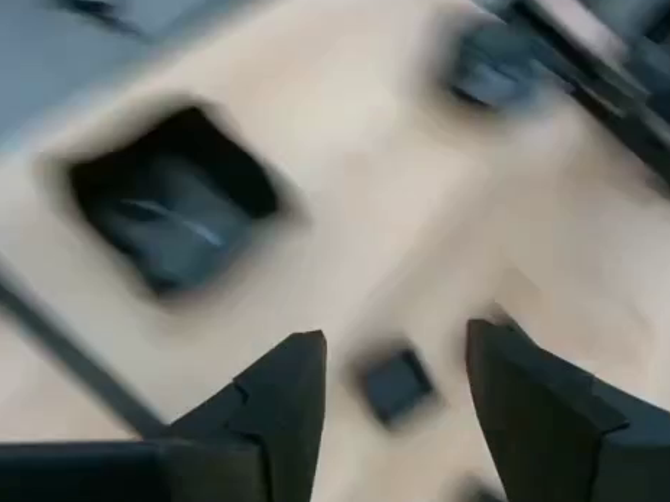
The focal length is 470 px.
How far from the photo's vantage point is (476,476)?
390mm

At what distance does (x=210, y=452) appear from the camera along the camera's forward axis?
0.142 ft

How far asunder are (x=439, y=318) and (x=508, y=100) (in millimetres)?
203

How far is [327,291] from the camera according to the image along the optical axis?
41.4 centimetres

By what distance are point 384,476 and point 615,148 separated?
0.49 metres

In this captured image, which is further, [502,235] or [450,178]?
[502,235]

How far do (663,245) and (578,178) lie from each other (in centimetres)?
13.2

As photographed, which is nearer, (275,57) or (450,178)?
(275,57)

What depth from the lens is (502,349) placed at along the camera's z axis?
0.283 ft

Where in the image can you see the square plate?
(171, 207)

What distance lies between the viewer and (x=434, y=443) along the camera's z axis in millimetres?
392

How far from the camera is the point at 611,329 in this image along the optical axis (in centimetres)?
48.3

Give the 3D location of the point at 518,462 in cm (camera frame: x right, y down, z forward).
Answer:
(3.2, 3.7, 7.9)

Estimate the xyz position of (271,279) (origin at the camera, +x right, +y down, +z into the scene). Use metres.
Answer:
(-0.054, 0.025, 0.405)

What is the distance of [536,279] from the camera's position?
0.48m

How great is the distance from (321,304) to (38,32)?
1.33 metres

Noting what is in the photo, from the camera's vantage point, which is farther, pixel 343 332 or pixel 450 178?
pixel 343 332

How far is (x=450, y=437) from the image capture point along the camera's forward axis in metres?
0.40
